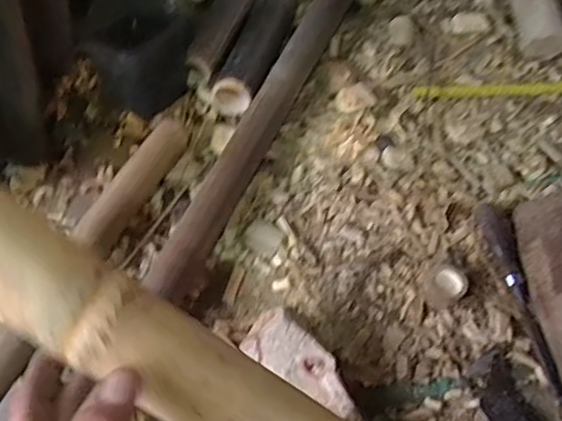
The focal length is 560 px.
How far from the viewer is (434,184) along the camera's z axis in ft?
2.461

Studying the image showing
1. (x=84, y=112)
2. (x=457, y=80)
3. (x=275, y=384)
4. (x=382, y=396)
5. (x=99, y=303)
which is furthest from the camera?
(x=457, y=80)

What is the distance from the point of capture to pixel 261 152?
2.435 ft

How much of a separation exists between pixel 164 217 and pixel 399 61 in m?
0.429

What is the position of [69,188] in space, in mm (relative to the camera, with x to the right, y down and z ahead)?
(-280, -30, 723)

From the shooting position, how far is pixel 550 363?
627 millimetres

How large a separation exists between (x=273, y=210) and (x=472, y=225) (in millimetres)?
243

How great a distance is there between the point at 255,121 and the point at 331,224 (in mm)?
166

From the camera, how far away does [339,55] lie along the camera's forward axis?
88.5 centimetres

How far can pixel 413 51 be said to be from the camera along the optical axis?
89.2 cm

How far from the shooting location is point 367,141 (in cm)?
76.9

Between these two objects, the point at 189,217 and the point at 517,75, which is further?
the point at 517,75

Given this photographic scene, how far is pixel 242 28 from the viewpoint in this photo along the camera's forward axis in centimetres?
82.2

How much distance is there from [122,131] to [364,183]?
0.340 meters

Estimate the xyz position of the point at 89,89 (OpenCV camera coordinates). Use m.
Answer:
(-0.282, -0.178, 0.812)

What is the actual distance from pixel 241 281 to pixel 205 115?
26.3cm

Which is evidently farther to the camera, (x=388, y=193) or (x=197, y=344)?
(x=388, y=193)

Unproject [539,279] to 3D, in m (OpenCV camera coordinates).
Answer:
(0.278, 0.076, 0.638)

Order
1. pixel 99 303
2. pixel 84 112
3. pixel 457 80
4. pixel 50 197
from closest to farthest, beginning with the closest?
pixel 99 303
pixel 50 197
pixel 84 112
pixel 457 80

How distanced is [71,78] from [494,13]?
2.167ft

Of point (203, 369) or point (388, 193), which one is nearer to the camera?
point (203, 369)

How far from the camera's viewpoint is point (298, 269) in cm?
67.3

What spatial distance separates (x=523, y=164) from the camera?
0.781 metres
